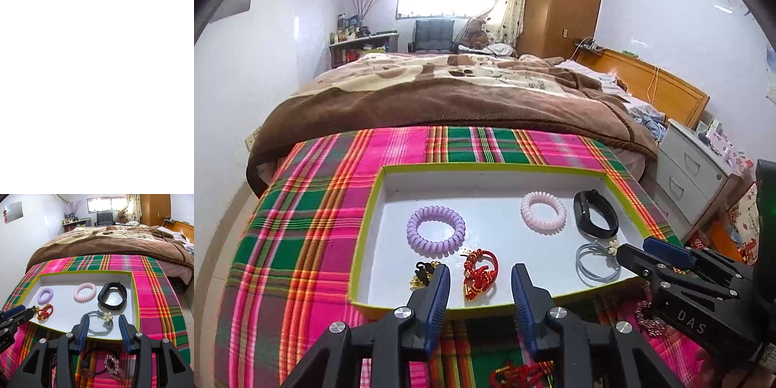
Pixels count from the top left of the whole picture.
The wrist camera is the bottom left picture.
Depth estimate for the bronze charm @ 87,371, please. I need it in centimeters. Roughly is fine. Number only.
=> 9
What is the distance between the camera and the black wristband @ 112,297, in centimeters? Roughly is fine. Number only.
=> 19
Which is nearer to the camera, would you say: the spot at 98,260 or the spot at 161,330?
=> spot at 161,330
